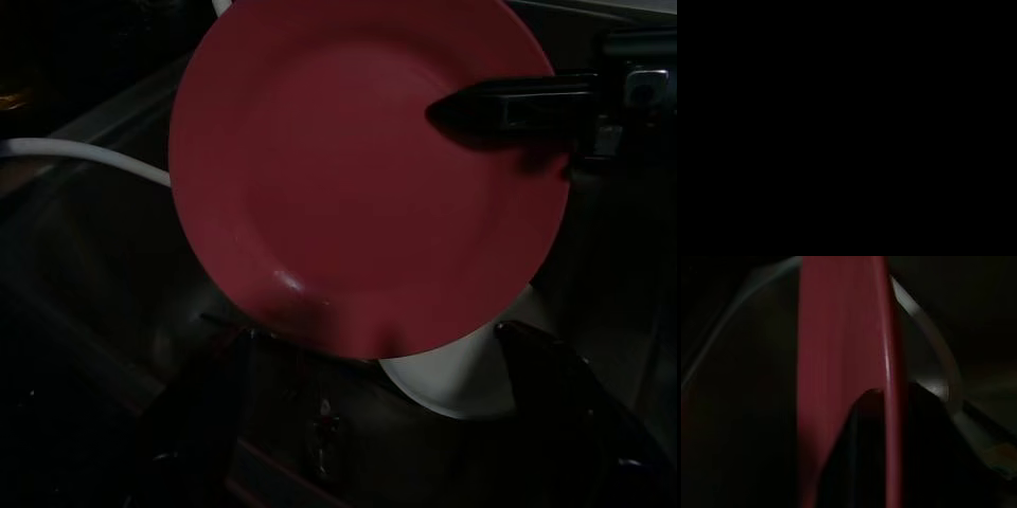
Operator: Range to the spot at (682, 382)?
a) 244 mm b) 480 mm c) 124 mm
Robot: a) 244 mm
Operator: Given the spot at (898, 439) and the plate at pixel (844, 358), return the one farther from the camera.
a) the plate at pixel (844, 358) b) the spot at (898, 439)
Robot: a) the plate at pixel (844, 358)
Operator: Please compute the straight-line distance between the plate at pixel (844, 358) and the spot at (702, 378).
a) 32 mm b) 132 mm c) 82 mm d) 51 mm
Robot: b) 132 mm
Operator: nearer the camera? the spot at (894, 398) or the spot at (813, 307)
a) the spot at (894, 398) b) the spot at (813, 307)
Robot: a) the spot at (894, 398)
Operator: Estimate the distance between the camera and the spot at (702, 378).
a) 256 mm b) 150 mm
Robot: a) 256 mm
